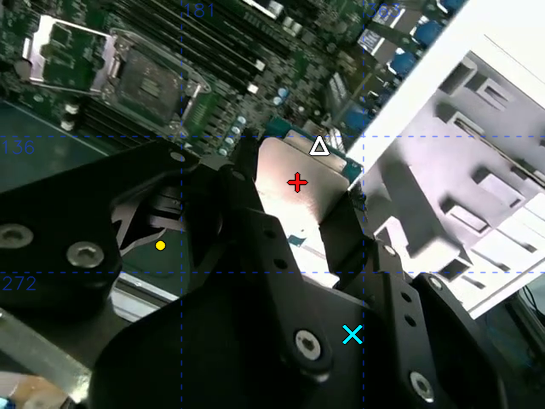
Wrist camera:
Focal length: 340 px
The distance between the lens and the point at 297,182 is 14.4 centimetres.
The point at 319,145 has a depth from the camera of 13.9 centimetres.
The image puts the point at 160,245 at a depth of 31.0 centimetres.
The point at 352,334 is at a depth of 7.8 centimetres.
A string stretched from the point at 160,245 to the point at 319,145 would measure 21.9 centimetres.
